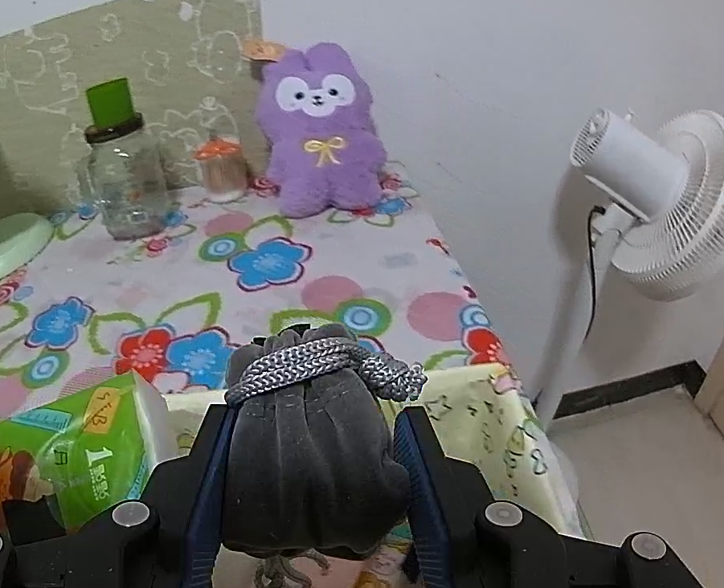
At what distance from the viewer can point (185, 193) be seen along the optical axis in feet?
2.10

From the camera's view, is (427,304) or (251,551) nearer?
(251,551)

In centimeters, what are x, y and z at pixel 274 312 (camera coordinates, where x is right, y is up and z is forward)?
(-7.5, -1.6, 42.2)

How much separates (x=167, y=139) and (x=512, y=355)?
0.76 m

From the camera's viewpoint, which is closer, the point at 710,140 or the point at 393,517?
the point at 393,517

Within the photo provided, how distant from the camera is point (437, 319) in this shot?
405 millimetres

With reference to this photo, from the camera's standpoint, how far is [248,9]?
0.54 metres

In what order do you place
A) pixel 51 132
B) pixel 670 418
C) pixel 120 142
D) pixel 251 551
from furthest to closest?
pixel 670 418, pixel 51 132, pixel 120 142, pixel 251 551

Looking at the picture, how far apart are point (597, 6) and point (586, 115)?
0.592 feet

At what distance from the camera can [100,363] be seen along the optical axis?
14.75 inches

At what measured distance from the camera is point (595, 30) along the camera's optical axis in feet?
2.02

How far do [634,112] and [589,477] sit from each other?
2.682 feet

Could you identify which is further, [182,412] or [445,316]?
[445,316]

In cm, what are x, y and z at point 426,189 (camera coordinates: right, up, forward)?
(9.8, 15.8, 73.5)

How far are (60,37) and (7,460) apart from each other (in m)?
0.63

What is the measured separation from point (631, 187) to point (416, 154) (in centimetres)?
31.2

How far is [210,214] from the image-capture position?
58.1 centimetres

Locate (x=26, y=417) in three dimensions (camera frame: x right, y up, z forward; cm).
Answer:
(-9.8, -3.7, 11.9)

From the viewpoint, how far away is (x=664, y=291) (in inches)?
23.06

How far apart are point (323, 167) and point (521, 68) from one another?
1.159ft

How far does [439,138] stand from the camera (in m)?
0.69

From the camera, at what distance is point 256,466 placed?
98mm

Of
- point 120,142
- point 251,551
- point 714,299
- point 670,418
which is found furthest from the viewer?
point 670,418
